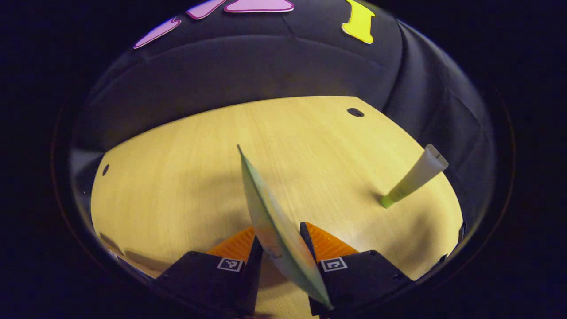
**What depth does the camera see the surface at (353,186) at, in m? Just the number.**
0.191

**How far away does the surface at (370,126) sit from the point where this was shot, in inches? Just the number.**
12.4

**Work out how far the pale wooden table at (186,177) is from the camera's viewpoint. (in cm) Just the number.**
18.9

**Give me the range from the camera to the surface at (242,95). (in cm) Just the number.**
33.9

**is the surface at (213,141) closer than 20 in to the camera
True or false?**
True

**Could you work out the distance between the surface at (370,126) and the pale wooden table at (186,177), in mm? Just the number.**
431

